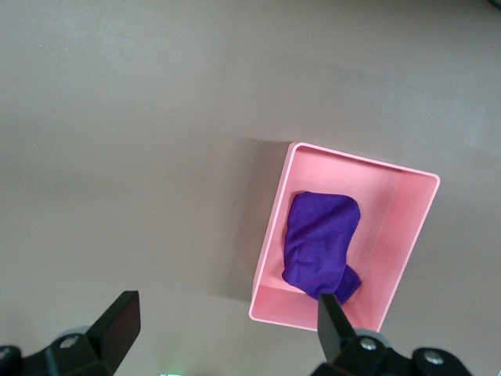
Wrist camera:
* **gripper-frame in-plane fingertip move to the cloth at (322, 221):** right 5.8 inches and down 1.9 inches
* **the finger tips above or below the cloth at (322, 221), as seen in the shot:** below
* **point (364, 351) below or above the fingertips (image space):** below
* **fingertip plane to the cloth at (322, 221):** 16.0 inches
